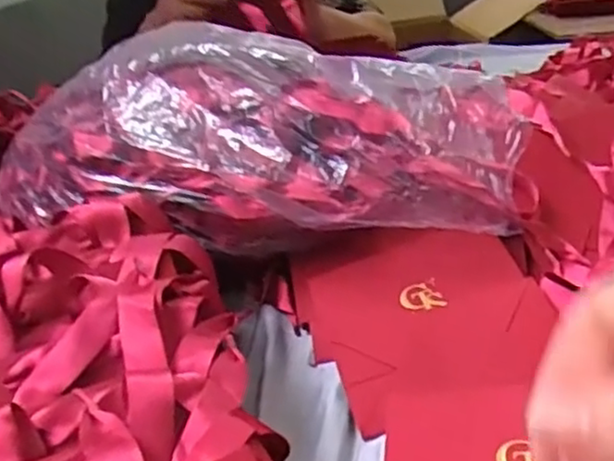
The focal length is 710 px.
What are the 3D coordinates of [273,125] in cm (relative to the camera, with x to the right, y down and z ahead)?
(-2.3, -7.0, 47.7)

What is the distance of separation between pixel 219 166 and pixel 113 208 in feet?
0.254

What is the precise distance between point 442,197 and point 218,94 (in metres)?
0.172

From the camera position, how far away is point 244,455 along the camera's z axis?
1.003 feet

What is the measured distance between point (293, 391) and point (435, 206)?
0.162 metres

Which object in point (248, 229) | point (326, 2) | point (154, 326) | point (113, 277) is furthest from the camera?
point (326, 2)

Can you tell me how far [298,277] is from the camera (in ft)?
1.758

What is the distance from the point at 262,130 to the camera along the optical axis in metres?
0.479

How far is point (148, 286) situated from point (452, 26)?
5.748 feet

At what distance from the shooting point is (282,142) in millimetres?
477

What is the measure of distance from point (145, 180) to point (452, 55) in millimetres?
819

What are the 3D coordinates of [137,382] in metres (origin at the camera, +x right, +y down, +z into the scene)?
(-0.077, 0.069, 0.327)

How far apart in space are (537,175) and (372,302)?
0.159 m

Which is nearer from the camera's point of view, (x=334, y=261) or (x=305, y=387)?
(x=305, y=387)

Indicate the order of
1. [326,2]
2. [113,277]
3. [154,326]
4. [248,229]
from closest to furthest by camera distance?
1. [154,326]
2. [113,277]
3. [248,229]
4. [326,2]

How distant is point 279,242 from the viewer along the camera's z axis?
530 millimetres

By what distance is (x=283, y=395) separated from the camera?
0.453m

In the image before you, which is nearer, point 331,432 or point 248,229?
point 331,432

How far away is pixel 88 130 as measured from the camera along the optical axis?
1.765 ft

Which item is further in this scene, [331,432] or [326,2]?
[326,2]

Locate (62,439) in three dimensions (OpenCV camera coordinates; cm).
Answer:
(-12.1, 10.3, 35.7)

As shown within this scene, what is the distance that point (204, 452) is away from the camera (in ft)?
1.032

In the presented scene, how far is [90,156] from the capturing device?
1.734ft
